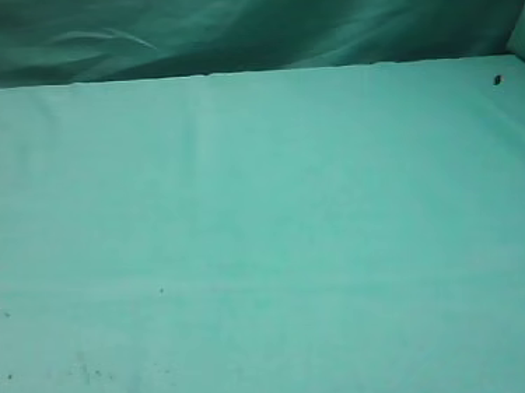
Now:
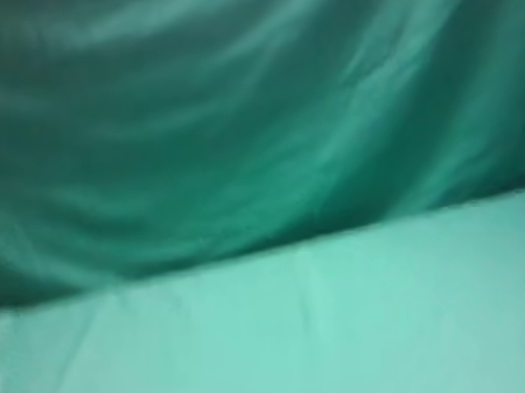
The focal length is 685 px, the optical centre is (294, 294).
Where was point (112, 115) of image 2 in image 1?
out of view
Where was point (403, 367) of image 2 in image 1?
[285, 202]
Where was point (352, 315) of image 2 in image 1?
[238, 149]
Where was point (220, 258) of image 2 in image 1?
[102, 76]
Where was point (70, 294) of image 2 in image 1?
out of view
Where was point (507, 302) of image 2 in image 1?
[401, 157]
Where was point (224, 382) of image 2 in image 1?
[85, 194]
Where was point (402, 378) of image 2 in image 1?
[281, 212]
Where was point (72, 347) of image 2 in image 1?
out of view
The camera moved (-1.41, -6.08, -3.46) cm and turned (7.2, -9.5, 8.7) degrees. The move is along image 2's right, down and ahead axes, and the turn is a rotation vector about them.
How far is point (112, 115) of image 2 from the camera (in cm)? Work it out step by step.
In image 1: out of view, so can't triangulate
Depth by eye ≈ 64.5 cm
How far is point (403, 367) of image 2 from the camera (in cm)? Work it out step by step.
In image 1: (285, 202)
Lens distortion: small
With the camera's turn undone = (285, 202) rotated by (-7.2, 9.5, -8.7) degrees = (391, 282)
Parallax in y = 282 - 367 = -85 px
Pixels from centre = 282 - 294 = -12 px
Depth = (focal length · move down - pixels from centre · move ahead) / parallax = (685 · (-6.08) - (-12) · (-3.46)) / (-85) = (-4164.8 - 41.52) / (-85) = -4206.32 / (-85) = 49.5 cm
